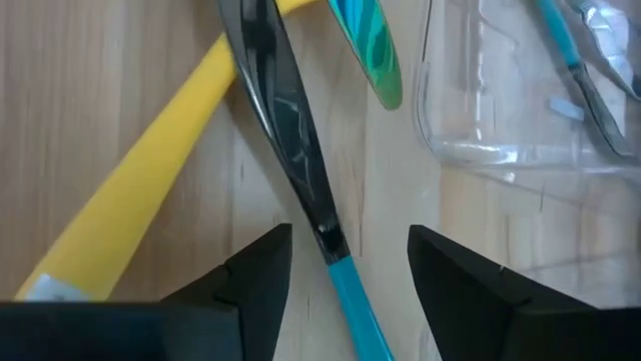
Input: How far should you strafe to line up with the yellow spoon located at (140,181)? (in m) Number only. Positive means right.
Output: -0.060
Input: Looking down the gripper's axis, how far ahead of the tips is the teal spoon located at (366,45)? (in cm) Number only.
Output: 2.7
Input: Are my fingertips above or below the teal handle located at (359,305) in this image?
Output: above
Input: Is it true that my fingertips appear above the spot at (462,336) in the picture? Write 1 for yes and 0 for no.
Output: 1
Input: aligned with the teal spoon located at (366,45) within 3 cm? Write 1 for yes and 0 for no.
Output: 0
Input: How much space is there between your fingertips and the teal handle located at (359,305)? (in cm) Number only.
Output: 3.2
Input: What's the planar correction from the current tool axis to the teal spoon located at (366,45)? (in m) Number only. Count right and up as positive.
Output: (0.005, 0.060)
